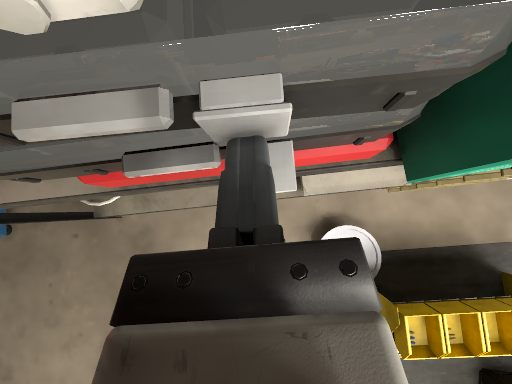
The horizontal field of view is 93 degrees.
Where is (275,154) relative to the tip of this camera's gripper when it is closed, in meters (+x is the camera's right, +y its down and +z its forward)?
(0.017, -0.002, 0.031)

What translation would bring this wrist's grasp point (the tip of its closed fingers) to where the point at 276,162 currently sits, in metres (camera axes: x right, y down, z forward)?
(0.018, 0.003, 0.032)

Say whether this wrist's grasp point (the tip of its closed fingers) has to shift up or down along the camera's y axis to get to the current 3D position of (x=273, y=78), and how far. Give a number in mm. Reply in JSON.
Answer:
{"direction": "up", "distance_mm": 22}

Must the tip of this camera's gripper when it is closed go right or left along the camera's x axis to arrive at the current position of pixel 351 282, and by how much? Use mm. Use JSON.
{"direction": "right", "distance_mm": 28}

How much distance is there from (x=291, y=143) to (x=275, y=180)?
26 mm

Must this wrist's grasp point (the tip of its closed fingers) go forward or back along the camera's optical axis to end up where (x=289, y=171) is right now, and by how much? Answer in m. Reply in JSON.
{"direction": "forward", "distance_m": 0.032}

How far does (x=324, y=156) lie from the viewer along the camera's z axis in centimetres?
22.1

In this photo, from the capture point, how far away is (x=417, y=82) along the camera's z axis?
0.352 ft

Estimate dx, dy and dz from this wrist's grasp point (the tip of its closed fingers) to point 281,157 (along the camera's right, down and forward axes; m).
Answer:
(0.021, 0.000, 0.031)

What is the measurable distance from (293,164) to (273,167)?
0.043 ft

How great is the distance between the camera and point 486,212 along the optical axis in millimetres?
1021

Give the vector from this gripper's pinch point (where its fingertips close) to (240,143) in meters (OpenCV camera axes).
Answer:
(-0.003, -0.001, -0.010)

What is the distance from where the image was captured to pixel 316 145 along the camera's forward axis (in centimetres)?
20.2

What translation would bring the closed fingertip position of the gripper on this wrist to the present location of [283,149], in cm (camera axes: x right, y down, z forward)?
(2.2, -0.5, 3.1)

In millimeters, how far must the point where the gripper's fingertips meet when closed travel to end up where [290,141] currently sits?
41

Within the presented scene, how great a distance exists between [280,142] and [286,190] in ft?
0.10

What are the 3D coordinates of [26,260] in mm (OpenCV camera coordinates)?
(-1091, 326, 1158)

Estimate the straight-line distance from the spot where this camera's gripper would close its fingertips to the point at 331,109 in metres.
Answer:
0.05

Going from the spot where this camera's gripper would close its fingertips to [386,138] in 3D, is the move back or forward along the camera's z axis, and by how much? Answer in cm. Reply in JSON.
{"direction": "forward", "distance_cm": 8.2}

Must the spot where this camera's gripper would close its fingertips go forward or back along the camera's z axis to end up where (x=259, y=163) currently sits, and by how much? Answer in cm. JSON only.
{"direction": "back", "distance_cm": 2.1}
